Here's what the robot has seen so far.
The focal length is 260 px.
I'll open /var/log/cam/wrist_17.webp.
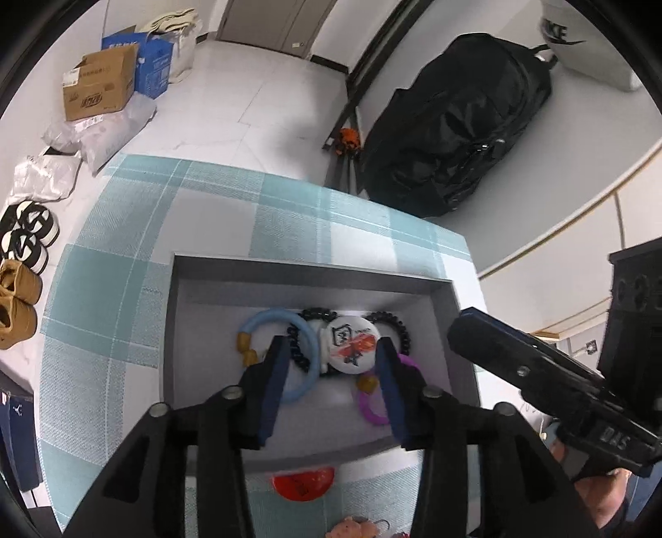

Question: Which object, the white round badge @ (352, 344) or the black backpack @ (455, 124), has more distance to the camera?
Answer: the black backpack

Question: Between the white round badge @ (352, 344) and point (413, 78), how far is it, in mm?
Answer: The distance is about 954 mm.

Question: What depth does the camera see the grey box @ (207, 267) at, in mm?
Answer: I'd estimate 115 mm.

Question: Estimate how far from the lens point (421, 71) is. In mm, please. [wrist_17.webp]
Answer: Depth: 350 mm.

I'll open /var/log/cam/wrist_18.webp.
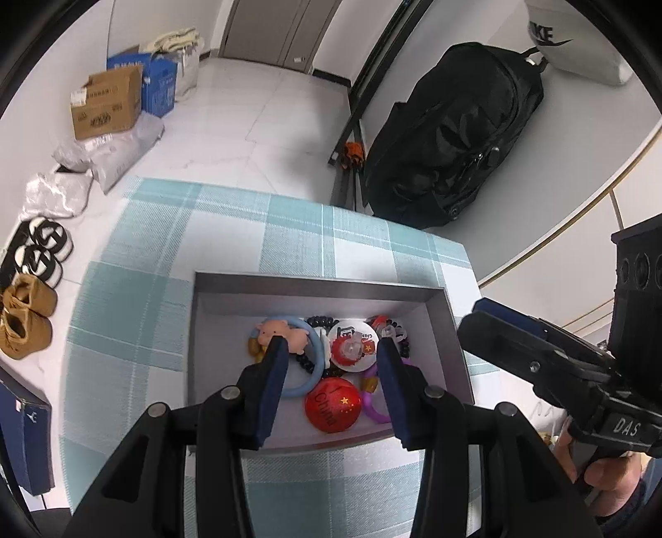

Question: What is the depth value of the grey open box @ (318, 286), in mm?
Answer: I'd estimate 159 mm.

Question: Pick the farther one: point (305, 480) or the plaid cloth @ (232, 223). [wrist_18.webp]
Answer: the plaid cloth @ (232, 223)

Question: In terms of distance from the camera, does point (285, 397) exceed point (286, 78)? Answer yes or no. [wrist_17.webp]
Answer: no

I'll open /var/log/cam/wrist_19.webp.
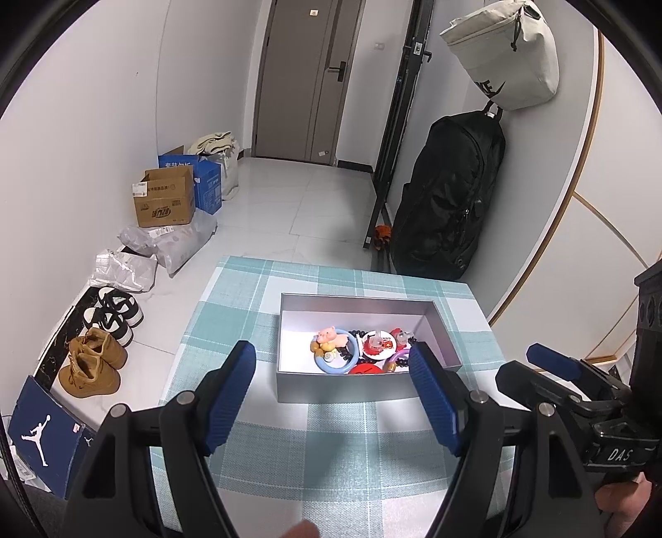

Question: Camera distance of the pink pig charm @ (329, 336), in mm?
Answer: It's roughly 278 mm from the lens.

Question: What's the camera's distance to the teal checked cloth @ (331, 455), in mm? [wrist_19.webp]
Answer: 197 mm from the camera.

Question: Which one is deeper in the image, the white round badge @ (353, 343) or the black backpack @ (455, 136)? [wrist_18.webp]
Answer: The black backpack, by depth.

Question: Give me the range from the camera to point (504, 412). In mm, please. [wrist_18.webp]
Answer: 62 mm from the camera.

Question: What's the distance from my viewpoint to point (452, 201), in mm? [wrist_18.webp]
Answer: Point (452, 201) sits about 400 mm away.

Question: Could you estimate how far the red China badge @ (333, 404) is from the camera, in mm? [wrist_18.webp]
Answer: It's 166 mm away.

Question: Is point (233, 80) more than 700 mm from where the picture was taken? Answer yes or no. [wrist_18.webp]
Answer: yes

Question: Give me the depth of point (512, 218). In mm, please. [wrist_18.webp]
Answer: Around 345 mm.

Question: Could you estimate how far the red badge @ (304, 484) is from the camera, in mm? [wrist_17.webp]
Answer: About 122 mm from the camera.

